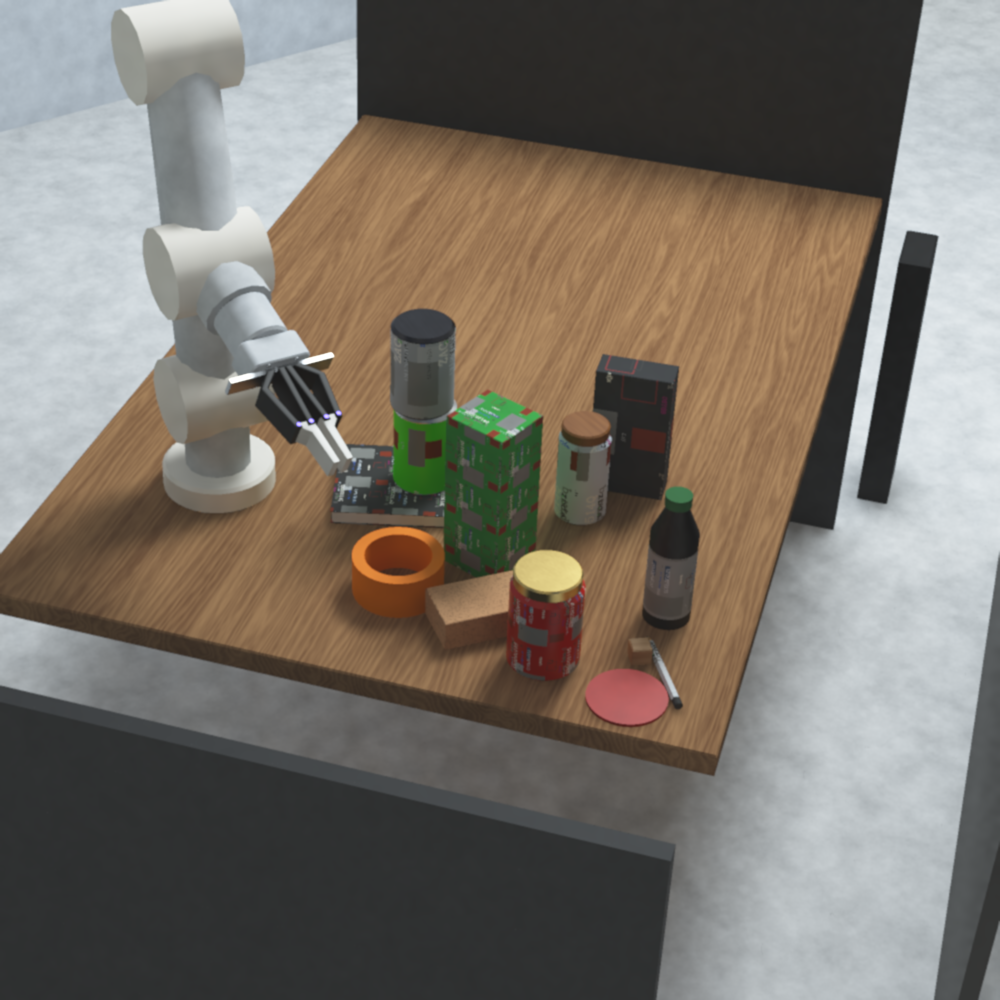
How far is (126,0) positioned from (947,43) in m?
2.11

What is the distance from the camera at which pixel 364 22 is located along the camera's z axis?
311.4 centimetres

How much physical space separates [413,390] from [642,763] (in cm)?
90.8

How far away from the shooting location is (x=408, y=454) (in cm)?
230.2

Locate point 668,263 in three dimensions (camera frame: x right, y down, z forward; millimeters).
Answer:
(243, -341, 2845)

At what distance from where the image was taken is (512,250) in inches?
112.61

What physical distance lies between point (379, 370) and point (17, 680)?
85.2cm

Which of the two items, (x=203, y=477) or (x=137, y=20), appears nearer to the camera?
(x=137, y=20)

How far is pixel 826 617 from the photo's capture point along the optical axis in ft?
10.54

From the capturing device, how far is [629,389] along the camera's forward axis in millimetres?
2294

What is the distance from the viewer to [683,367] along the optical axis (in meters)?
2.62

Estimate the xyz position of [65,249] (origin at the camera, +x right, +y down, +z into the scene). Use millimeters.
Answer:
(-904, -521, 4102)

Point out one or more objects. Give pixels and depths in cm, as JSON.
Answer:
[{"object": "jar", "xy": [545, 615], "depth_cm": 204.2}]

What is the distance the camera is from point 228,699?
9.852 feet

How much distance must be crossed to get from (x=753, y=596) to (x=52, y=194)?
254.1cm

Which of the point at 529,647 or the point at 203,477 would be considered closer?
the point at 529,647

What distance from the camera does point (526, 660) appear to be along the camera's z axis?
2085 mm

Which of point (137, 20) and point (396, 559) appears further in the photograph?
point (396, 559)
